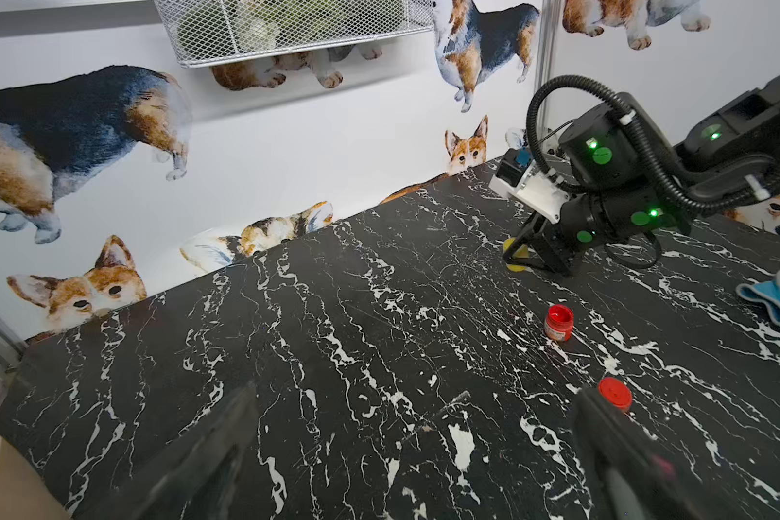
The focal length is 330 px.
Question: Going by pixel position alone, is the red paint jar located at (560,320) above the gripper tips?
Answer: yes

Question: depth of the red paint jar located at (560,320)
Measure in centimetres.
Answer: 42.8cm

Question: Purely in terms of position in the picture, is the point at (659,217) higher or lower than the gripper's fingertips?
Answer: higher

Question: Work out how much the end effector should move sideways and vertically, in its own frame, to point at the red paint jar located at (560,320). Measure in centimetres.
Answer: 18.9cm to the right; 21.4cm down

